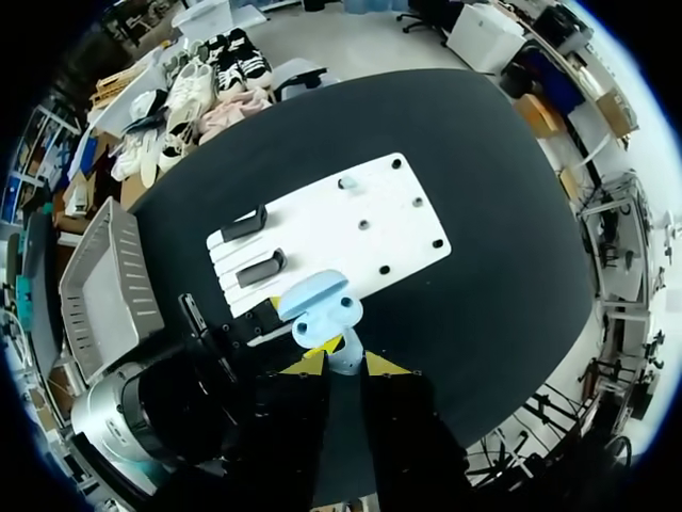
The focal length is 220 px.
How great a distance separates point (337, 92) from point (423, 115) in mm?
150

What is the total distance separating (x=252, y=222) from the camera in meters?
0.25

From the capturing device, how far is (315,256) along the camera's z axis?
27.1 cm

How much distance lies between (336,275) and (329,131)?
0.26 metres

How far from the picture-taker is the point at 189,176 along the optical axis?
28.0 centimetres

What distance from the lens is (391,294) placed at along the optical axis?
28.0cm

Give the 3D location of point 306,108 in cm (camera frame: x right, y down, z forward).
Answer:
(-6.3, -25.6, 29.1)

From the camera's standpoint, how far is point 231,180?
11.04 inches

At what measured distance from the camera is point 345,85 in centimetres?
29.6

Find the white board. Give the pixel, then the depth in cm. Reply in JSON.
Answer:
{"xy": [373, 228], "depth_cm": 27.5}

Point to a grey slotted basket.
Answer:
(101, 289)

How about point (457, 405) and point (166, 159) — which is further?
point (166, 159)

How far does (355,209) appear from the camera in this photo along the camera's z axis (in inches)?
10.85

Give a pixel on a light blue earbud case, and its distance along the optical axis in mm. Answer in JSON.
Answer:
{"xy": [321, 305], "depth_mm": 143}

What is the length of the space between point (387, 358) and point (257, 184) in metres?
0.30

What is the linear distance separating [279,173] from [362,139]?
0.13 meters

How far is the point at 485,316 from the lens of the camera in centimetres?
28.5

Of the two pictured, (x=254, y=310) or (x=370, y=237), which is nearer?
(x=254, y=310)

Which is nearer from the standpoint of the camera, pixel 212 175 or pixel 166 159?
pixel 212 175

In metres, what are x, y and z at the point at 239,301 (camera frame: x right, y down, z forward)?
(-0.137, 0.043, 0.264)
